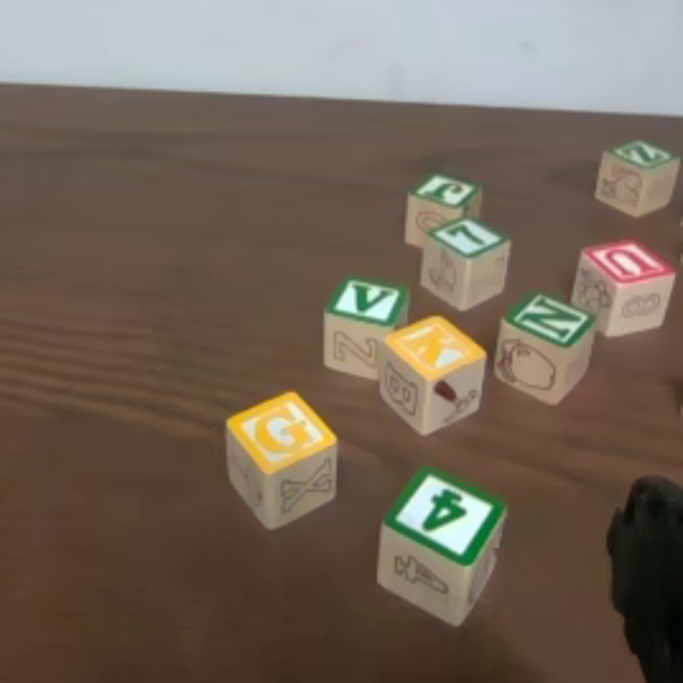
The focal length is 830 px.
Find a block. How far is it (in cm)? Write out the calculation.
Pixel: (444, 523)
Endpoints: (409, 599), (472, 485)
Span in pixels = √((472 − 409)² + (599 − 485)²) = 130 px
Real span ≈ 4.1 cm
Depth = focal length × real span ÷ span in pixels = 830 × 4.1 ÷ 130 = 26.2 cm
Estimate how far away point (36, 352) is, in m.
0.382
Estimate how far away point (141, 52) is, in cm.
64.0
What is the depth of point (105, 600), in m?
0.272
